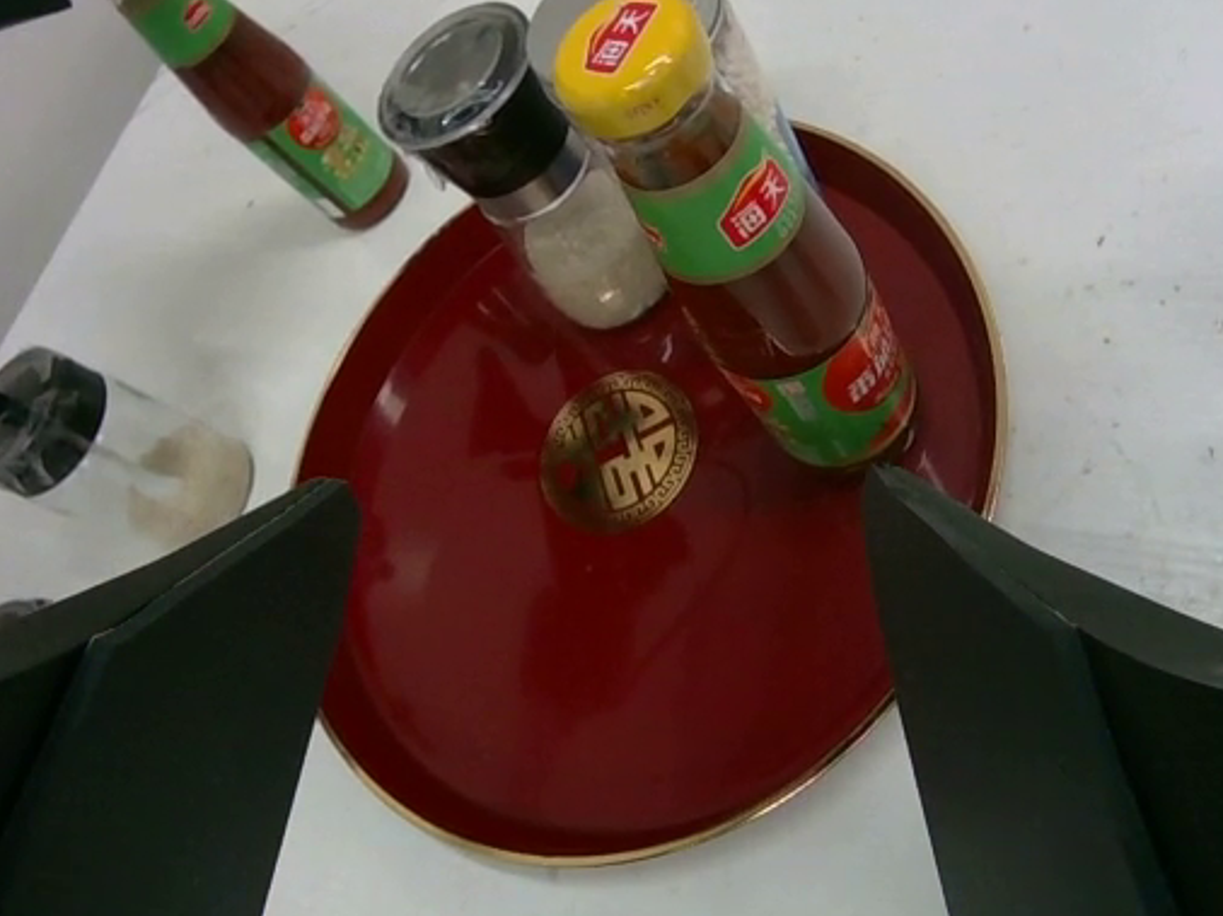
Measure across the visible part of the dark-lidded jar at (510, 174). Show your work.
Real span: about 13.6 cm
Endpoints: (429, 29), (596, 327)
Span in pixels = sqrt((596 - 429)^2 + (327 - 29)^2) = 342 px
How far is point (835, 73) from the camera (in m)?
0.429
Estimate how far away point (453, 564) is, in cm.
39.3
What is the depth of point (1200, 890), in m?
0.063
